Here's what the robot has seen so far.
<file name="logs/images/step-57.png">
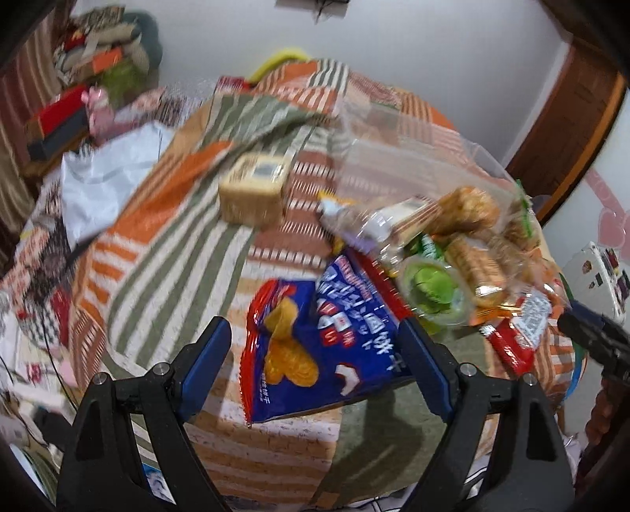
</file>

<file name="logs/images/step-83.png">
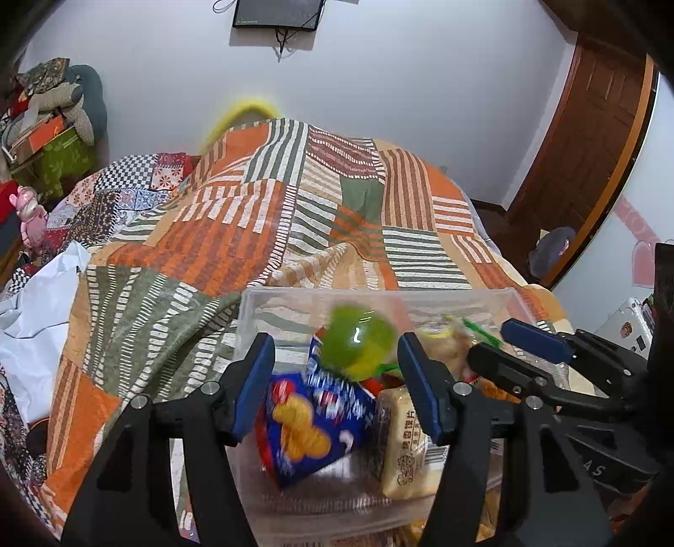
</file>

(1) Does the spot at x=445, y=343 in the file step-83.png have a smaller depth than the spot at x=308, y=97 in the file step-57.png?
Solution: Yep.
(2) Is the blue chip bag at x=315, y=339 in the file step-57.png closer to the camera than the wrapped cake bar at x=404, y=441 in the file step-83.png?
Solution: Yep.
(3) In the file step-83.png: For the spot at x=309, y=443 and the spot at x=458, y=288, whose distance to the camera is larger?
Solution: spot at x=458, y=288
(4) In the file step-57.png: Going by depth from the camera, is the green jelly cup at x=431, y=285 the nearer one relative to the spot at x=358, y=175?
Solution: Yep.
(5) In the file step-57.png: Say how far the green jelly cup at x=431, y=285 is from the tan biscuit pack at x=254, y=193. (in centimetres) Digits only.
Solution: 14.8
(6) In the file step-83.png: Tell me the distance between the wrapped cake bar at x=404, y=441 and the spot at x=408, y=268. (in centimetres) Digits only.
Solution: 31.6
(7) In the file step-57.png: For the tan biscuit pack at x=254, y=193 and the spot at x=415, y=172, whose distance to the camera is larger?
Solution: spot at x=415, y=172
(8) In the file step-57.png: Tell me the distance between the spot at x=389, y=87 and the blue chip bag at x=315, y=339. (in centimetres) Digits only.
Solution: 91.0
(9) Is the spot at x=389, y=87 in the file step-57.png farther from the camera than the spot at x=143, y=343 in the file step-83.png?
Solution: Yep.
